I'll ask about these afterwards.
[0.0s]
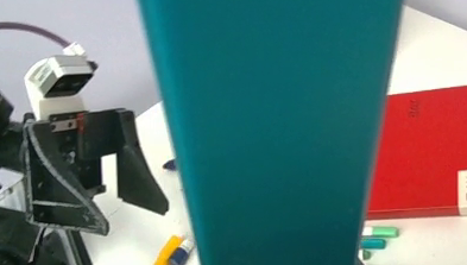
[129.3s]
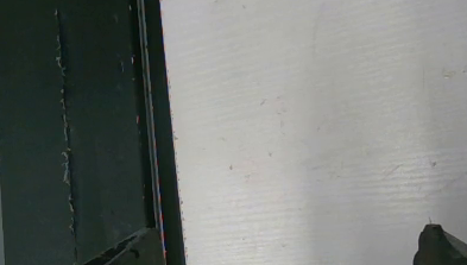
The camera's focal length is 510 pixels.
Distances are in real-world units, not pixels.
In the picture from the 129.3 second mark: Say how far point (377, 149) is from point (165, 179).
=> About 15.1 cm.
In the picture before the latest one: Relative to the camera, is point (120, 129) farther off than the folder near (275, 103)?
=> Yes.
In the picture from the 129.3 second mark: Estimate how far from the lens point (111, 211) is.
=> It's 38.6 cm away.
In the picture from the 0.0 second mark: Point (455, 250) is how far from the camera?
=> About 56.1 cm.
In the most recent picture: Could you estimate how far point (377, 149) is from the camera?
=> 31.4 cm from the camera.
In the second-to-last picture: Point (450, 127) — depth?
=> Close to 67.4 cm.
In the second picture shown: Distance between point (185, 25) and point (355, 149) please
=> ~15.3 cm
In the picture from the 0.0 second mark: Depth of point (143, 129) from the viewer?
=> The camera is 100.4 cm from point (143, 129).
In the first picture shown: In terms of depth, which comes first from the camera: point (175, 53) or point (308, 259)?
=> Pretty sure it's point (175, 53).
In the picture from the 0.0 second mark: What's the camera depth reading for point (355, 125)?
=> Around 5.3 cm.
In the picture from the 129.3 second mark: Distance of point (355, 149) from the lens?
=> 32.0 cm from the camera.
